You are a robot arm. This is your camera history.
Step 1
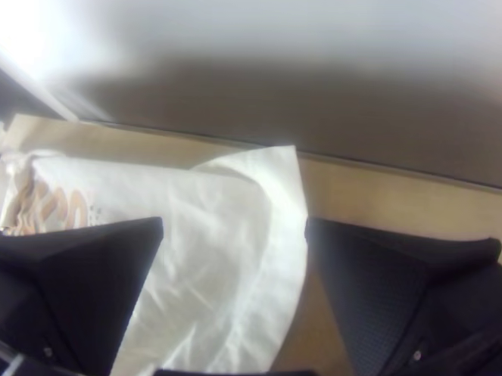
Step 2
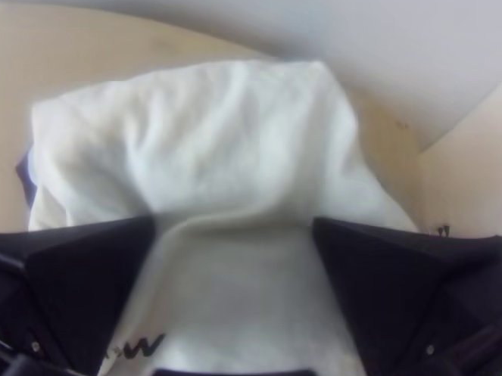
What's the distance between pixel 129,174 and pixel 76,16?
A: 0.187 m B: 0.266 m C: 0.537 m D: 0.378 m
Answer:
B
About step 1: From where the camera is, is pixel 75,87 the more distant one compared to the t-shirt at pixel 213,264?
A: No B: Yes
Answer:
B
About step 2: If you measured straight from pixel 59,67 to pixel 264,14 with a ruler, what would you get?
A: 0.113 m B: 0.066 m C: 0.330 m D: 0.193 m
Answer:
C
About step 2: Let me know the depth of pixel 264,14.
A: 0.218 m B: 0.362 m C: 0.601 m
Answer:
B
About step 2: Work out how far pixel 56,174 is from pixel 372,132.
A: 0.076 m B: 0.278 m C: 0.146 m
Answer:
B
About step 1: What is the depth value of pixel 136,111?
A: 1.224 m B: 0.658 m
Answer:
B
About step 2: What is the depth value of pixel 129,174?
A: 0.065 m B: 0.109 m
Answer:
B
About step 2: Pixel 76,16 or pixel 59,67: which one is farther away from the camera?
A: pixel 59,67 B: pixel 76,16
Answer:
B
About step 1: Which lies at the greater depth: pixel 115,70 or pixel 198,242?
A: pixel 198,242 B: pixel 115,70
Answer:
B
